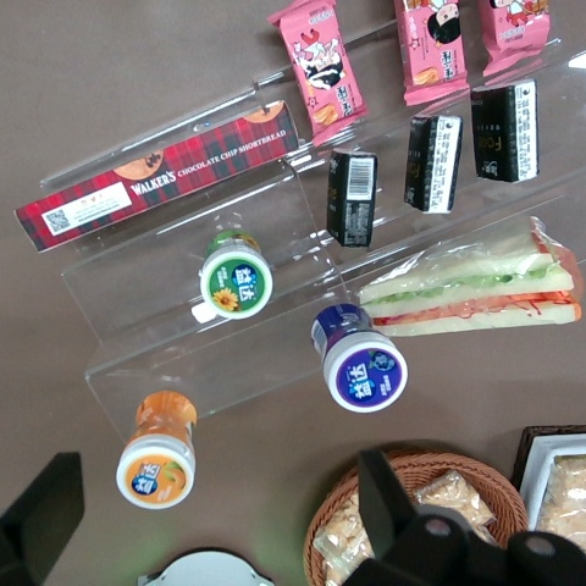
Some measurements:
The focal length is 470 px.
Q1. If you tore the picture into two strips with a vertical tear separating the sandwich from the blue-capped bottle at (360, 361), which strip would the sandwich be on, the right or left strip?
A1. right

Q2. In which direction, right or left, would the sandwich travel across the frame if it were brought toward the middle?
A2. left

